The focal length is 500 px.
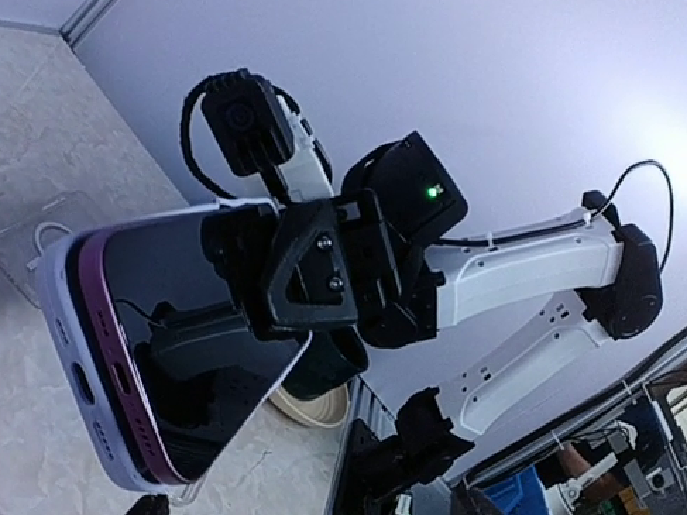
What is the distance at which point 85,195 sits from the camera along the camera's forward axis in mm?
467

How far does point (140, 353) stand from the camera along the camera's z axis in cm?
11.1

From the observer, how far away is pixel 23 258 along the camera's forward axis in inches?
13.58

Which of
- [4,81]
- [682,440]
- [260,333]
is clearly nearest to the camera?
[260,333]

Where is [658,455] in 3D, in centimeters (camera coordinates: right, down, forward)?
(57.1, 34.5, 72.4)

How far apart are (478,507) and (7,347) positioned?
0.327 metres

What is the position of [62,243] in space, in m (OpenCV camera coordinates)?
(-0.069, -0.004, 0.109)

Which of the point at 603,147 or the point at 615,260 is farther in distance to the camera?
the point at 603,147

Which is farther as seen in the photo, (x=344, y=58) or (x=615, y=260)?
(x=344, y=58)

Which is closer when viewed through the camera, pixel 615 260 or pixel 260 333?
pixel 260 333

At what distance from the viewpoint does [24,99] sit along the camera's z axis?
459 mm

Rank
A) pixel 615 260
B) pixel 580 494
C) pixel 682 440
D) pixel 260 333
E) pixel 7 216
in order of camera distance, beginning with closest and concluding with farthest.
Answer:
1. pixel 260 333
2. pixel 7 216
3. pixel 615 260
4. pixel 682 440
5. pixel 580 494

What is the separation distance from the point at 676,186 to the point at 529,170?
247 millimetres

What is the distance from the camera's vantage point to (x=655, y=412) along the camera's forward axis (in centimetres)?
65.7

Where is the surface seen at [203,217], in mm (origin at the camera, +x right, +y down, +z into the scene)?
(-48, -14, 167)

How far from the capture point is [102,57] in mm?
704

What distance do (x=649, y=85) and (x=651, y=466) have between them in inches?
25.33

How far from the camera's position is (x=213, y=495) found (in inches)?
14.52

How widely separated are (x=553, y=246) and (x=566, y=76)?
369mm

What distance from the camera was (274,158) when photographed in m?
0.252

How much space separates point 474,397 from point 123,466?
45.6cm

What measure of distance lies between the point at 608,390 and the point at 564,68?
0.512 m

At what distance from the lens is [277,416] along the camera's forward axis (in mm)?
526
